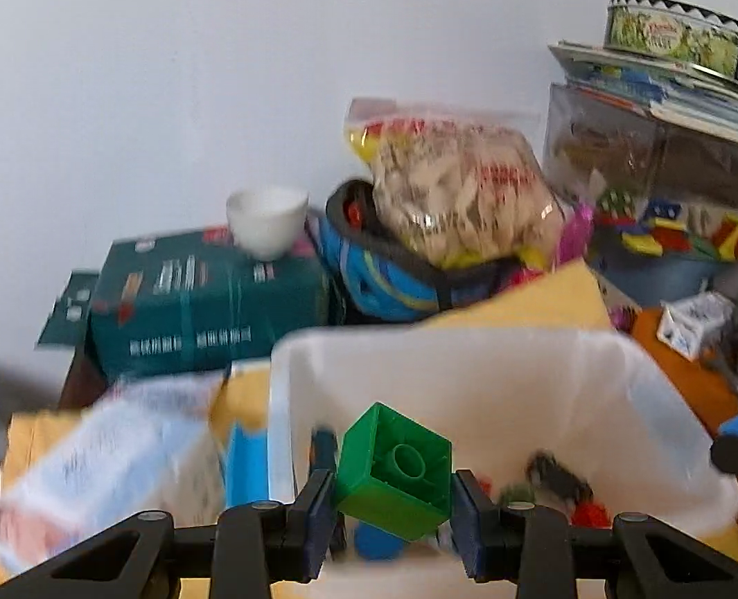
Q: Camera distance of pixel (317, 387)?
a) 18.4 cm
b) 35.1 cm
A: b)
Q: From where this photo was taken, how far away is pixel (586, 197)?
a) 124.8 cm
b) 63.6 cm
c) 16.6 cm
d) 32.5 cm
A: b)
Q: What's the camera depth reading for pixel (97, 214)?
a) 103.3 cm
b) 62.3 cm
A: b)
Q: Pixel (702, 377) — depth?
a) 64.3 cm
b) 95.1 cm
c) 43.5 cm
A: c)
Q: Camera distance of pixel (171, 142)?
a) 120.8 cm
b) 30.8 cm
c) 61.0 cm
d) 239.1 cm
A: c)
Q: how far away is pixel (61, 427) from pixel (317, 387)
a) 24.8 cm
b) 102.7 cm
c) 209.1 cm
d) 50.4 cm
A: a)
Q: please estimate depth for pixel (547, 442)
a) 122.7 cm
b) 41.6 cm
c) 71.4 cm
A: b)
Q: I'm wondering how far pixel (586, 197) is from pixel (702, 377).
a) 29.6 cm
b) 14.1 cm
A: a)
